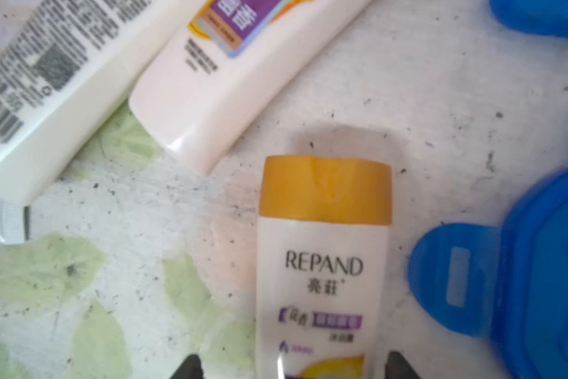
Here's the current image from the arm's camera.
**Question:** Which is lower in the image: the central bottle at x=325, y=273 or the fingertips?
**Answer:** the fingertips

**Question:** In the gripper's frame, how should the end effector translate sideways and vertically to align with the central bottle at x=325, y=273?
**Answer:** 0.4 inches to the right; 0.9 inches up

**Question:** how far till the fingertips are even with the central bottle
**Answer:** roughly 0.5 inches

